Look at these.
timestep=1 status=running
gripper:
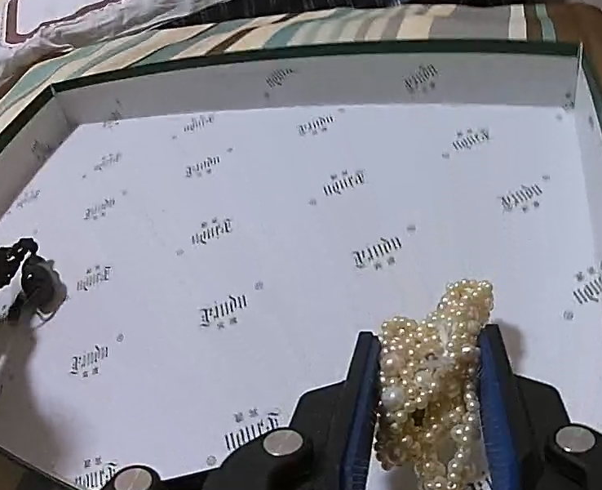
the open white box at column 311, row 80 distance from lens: 24.5cm
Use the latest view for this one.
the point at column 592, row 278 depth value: 14.5cm
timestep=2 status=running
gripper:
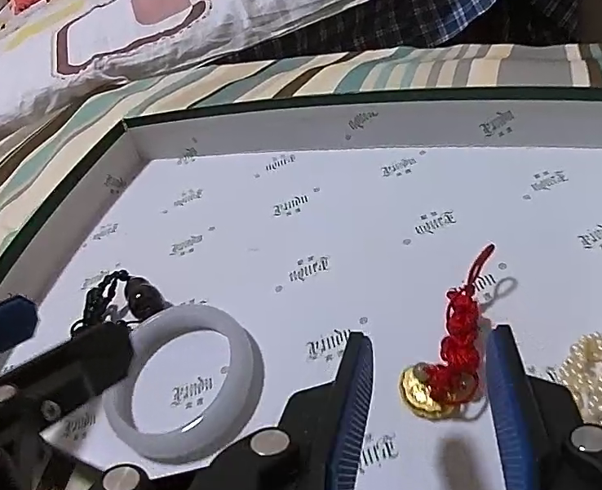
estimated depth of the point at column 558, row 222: 19.4cm
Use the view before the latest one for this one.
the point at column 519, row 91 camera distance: 21.0cm
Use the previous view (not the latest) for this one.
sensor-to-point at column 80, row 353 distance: 18.4cm
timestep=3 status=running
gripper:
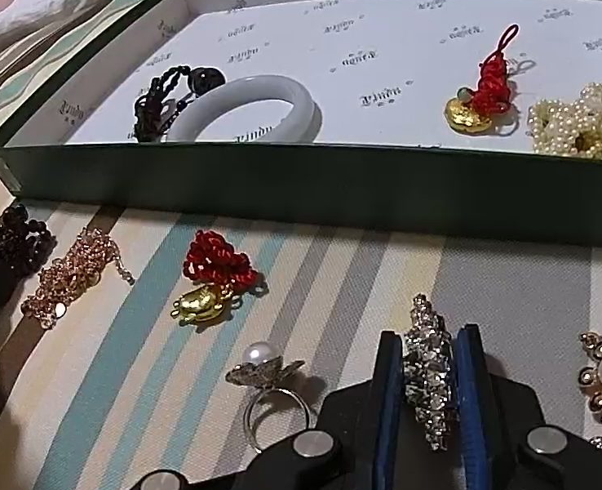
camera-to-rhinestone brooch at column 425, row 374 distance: 11.6cm
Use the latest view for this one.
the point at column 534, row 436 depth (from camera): 7.4cm
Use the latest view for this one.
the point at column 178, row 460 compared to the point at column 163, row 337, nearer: The point at column 178, row 460
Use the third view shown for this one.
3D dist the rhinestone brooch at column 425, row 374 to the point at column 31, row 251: 18.1cm
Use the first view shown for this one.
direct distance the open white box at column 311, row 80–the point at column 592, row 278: 16.5cm
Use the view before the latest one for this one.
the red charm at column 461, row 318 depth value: 16.5cm
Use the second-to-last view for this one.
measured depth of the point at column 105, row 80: 60.5cm
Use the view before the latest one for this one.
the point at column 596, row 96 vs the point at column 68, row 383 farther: The point at column 596, row 96
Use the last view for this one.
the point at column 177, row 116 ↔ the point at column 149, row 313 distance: 10.9cm
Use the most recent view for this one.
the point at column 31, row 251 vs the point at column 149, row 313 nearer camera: The point at column 149, row 313
